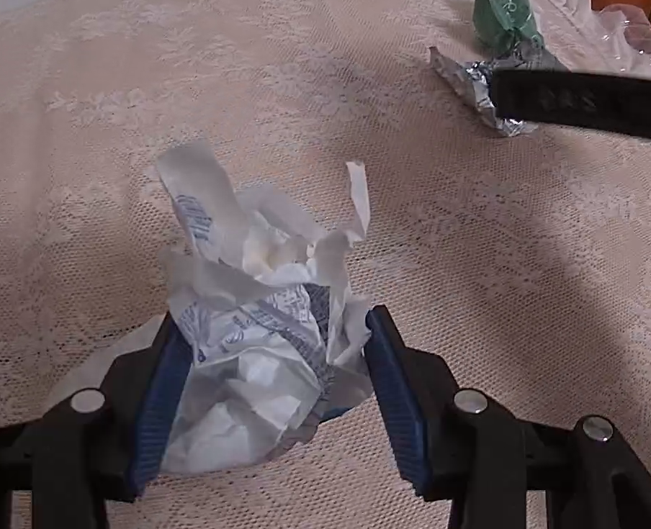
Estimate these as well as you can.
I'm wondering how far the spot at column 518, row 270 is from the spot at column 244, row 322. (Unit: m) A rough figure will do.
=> 0.17 m
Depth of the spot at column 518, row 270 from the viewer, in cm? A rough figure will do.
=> 22 cm
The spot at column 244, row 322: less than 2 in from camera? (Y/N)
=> N
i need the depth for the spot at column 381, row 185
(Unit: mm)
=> 229 mm
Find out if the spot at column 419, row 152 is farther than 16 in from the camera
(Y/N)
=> N
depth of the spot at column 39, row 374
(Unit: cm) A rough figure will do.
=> 16 cm
